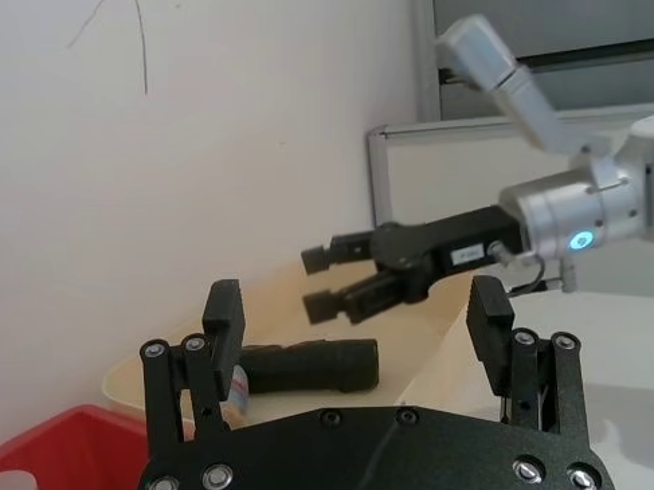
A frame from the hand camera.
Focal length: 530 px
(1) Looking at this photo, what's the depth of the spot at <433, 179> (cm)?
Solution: 84.2 centimeters, roughly.
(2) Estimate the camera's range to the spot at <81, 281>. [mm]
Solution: About 455 millimeters.
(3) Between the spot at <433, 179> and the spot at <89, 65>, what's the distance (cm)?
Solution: About 54.6 centimeters, straight-line.
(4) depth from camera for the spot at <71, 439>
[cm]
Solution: Roughly 38.7 centimeters.
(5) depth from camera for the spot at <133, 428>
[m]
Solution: 0.368 meters.
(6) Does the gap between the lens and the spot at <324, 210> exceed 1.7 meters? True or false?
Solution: false
